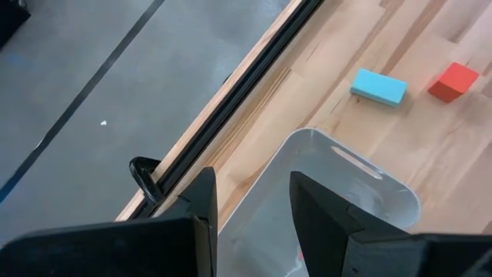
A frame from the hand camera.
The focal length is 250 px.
Q1. If the red block @ (x=453, y=84) were pushed directly away from the teal block @ (x=374, y=85), would it move to the left or right in the image?
A1. right

Q2. The red block @ (x=453, y=84) would vanish from the frame earliest under a pan in which direction, left or right?
A2. left

